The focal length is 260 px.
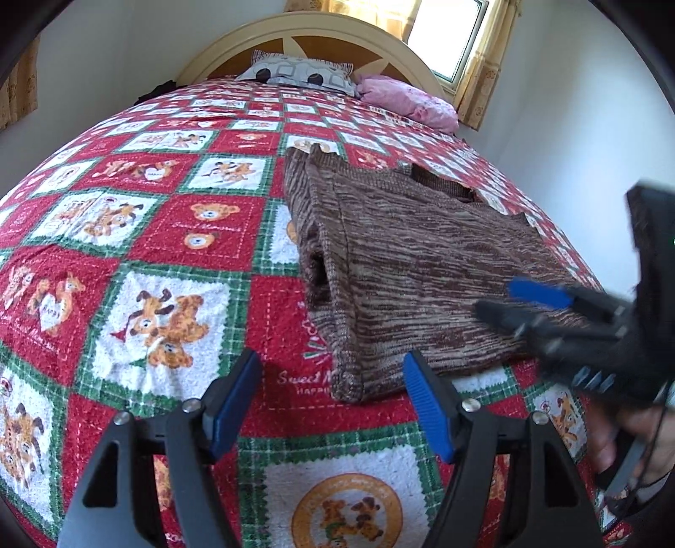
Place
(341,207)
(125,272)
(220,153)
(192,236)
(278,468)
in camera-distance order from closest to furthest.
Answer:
(278,468) < (125,272) < (192,236) < (341,207) < (220,153)

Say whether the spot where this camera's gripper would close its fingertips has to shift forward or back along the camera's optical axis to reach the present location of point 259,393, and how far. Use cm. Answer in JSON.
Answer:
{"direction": "back", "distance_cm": 2.9}

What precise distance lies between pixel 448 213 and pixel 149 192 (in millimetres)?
297

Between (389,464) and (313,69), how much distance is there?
139.0cm

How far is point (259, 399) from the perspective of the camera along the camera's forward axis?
0.099 meters

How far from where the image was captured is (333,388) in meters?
0.110

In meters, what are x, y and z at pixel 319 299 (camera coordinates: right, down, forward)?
(-0.006, 0.007, 0.137)

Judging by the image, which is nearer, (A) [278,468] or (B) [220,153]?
(A) [278,468]

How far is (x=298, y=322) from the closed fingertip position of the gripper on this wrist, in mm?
23

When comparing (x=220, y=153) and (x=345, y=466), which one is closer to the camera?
(x=345, y=466)

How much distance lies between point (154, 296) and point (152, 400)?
0.189ft

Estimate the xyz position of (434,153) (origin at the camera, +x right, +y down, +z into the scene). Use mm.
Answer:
(260, -331, 539)

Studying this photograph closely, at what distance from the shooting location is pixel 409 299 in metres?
0.154

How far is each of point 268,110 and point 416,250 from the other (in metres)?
0.514

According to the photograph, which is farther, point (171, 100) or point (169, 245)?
point (171, 100)

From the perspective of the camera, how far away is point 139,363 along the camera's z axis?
0.295 ft

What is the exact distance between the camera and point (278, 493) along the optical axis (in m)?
0.073

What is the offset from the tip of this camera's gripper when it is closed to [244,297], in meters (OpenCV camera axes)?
(-0.045, -0.029, 0.003)

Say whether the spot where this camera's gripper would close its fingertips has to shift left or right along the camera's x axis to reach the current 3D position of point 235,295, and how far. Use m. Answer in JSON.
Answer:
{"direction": "left", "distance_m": 0.050}

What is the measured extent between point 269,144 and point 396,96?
1072mm

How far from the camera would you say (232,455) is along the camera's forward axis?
0.260ft

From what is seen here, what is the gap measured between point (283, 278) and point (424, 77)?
1.708 metres

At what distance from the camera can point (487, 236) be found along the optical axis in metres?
0.242

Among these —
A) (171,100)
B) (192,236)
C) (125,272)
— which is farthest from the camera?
(171,100)

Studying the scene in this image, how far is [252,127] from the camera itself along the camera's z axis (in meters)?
0.323

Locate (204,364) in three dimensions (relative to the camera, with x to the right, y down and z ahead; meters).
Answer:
(-0.055, 0.034, 0.101)

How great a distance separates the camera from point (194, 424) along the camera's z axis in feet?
0.202
